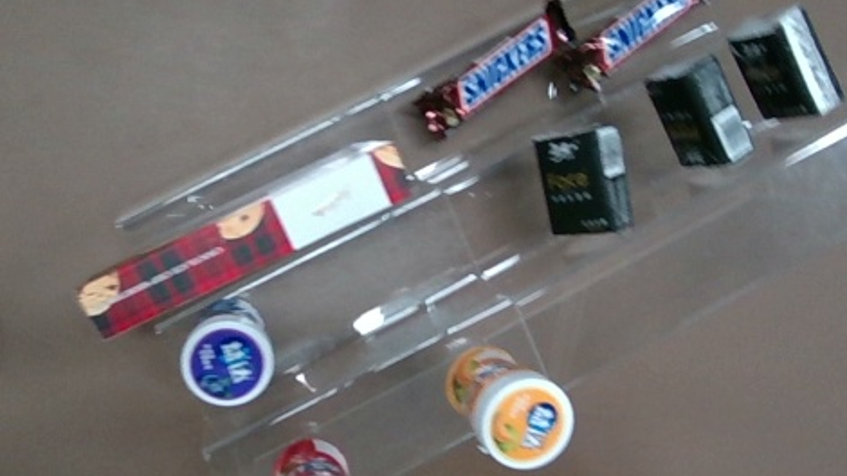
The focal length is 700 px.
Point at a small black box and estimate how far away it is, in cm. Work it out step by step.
Location: (581, 163)
Opposite edges: (576, 132), (593, 232)
Span in pixels = √((593 − 576)² + (232 − 132)²) = 101 px
Physical span ≈ 6.9 cm
Distance = focal length × physical span ÷ span in pixels = 700 × 6.9 ÷ 101 = 47.8 cm
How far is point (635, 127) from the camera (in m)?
0.61
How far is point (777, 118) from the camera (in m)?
0.52
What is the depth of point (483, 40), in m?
0.58
